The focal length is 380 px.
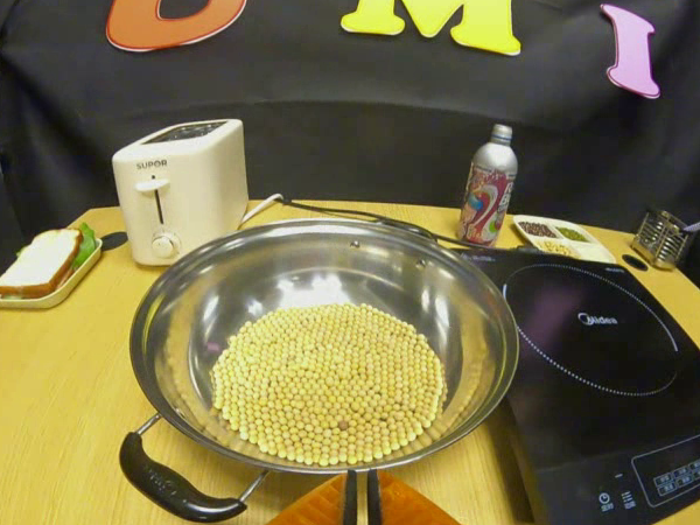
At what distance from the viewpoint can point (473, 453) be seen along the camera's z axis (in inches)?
8.10

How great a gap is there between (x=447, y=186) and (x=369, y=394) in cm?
57.8

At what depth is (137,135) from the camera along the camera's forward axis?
58.2cm

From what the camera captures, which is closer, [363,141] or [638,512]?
[638,512]

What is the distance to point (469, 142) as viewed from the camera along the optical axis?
665 millimetres

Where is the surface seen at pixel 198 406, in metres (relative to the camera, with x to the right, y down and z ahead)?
(-0.099, 0.100, 0.207)

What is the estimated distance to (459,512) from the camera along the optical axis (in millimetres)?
166

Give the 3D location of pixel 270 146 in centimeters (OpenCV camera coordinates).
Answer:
(-14.6, -24.5, 64.7)

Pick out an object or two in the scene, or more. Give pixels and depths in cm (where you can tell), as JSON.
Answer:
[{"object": "sandwich", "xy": [43, 267]}, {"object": "round wooden table", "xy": [13, 443]}, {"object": "metal bottle", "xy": [488, 186], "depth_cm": 44.2}, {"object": "black induction cooktop", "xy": [616, 384], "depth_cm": 20.6}, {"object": "wire holder", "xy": [662, 238]}, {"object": "white toaster", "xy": [180, 188], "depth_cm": 35.2}]

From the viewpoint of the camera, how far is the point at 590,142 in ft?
2.11

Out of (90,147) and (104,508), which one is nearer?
(104,508)

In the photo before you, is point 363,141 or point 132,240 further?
point 363,141

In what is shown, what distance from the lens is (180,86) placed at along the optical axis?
55.9 cm

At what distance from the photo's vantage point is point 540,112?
620 millimetres

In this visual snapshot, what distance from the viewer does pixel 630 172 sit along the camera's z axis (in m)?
0.67

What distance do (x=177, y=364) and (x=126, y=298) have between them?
0.18 meters

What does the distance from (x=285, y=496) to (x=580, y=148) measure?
832mm

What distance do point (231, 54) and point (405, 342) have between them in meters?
0.62
